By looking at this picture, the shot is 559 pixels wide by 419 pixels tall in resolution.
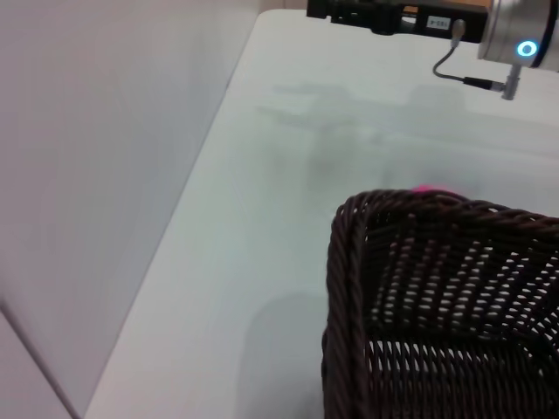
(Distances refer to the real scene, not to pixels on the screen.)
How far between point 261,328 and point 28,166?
20.7 cm

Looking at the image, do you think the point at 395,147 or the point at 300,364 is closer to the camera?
the point at 300,364

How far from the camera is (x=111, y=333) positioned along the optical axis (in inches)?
14.87

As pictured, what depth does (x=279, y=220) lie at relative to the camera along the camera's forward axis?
0.476 metres

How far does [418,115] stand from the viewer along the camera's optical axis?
577mm

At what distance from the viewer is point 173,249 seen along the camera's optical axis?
0.455 metres

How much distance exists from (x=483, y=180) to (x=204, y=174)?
266mm

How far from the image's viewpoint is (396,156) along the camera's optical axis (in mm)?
531

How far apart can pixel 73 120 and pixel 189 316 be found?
176 millimetres

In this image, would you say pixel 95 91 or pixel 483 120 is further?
pixel 483 120

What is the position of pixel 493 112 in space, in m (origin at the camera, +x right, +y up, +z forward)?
(0.236, 0.108, 0.578)

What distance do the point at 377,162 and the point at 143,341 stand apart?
10.97 inches

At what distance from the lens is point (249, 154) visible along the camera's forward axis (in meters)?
0.542

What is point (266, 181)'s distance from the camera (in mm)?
513

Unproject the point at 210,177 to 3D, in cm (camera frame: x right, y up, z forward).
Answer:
(-6.2, 3.3, 51.8)

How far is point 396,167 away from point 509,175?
105mm

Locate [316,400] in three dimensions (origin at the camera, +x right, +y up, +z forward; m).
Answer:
(0.029, -0.127, 0.361)

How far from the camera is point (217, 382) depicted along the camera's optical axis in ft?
1.218

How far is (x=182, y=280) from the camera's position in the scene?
1.417 ft

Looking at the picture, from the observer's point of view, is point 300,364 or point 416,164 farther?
point 416,164

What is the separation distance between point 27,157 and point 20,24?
6.2 centimetres
